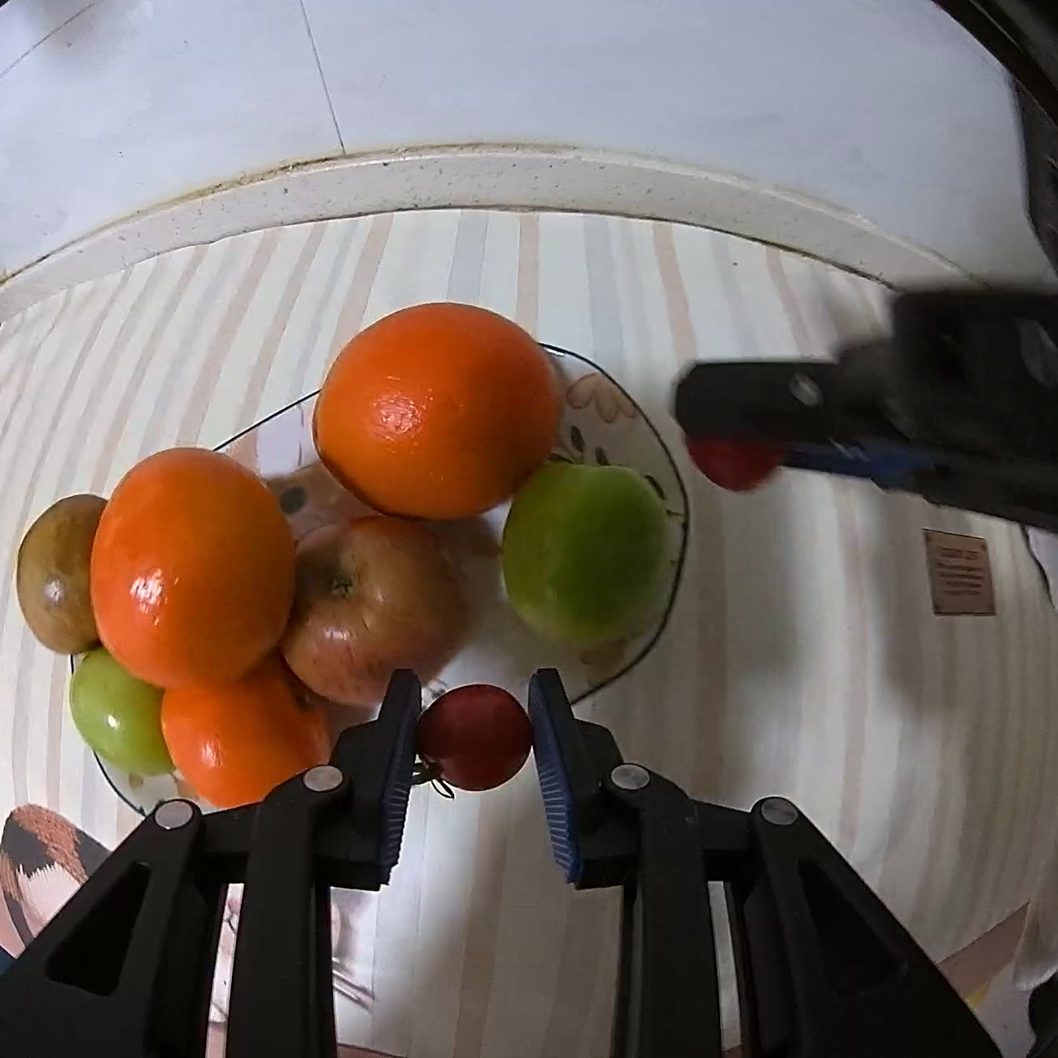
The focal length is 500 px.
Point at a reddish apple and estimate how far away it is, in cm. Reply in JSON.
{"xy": [378, 611], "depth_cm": 13.4}
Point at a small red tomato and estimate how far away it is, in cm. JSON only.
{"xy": [478, 737], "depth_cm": 10.5}
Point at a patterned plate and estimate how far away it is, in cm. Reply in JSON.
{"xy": [663, 456], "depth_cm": 18.0}
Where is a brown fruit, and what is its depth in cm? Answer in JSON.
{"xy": [57, 574], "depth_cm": 13.1}
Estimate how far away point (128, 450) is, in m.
0.236
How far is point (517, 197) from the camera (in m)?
0.261
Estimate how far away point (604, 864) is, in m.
0.064
